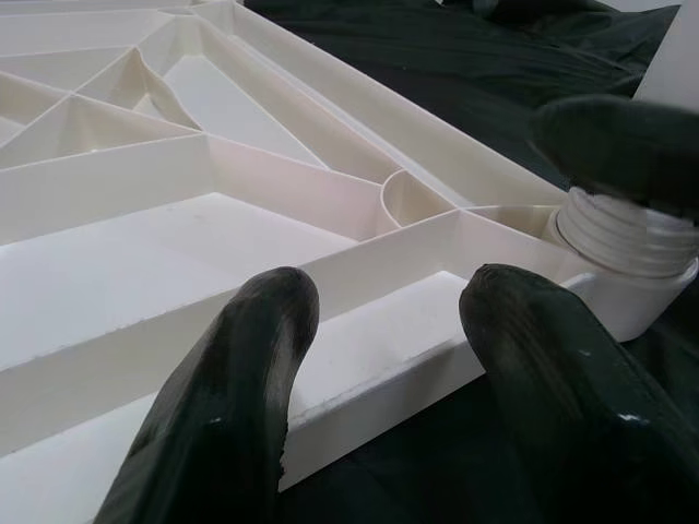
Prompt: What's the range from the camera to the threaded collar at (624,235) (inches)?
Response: 5.0

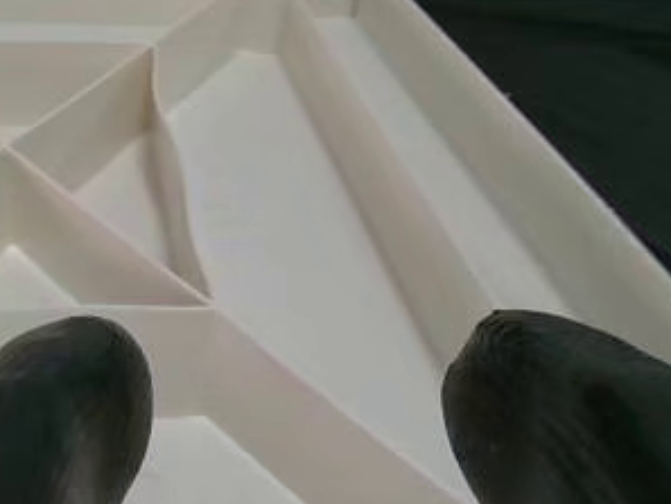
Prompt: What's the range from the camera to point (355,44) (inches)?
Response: 14.5

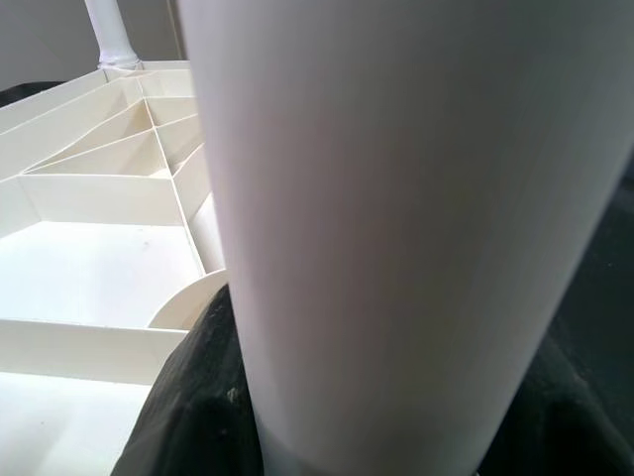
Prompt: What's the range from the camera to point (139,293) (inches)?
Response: 8.0

